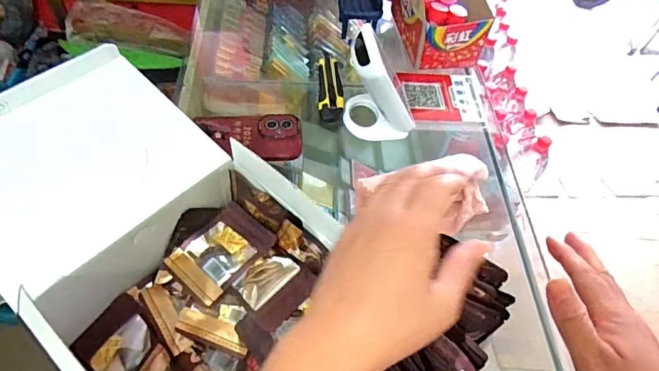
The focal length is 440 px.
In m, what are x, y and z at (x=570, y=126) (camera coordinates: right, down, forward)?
(1.116, -0.271, 2.028)

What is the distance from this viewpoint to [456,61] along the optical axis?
75.0 centimetres

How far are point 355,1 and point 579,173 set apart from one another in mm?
1622

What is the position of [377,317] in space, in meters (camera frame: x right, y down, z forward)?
(0.028, 0.076, 0.252)

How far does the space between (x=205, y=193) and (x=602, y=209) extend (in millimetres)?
2007

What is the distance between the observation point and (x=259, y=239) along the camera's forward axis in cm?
49.0

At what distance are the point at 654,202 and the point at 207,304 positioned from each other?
218.0 centimetres

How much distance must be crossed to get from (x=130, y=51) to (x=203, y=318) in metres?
1.114

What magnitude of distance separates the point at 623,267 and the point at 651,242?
0.224m

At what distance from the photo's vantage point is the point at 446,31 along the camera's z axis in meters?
0.703

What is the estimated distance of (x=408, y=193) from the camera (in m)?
0.301

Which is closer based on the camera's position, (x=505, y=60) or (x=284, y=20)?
(x=284, y=20)

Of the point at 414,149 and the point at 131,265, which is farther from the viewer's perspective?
the point at 414,149

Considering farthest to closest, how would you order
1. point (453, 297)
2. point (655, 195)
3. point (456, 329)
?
point (655, 195) → point (456, 329) → point (453, 297)

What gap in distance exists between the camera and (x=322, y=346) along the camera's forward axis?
0.253m

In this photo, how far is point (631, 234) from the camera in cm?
195.6

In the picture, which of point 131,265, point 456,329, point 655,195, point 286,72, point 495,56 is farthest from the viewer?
point 655,195

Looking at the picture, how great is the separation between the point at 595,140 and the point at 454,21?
1686mm

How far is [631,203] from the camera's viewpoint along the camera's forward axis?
198.6 cm

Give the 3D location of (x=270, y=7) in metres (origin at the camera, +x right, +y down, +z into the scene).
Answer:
(-0.130, -0.391, 0.966)

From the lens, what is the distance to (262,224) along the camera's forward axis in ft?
1.613

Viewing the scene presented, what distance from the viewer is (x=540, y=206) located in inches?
72.53

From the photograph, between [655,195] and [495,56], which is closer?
[495,56]
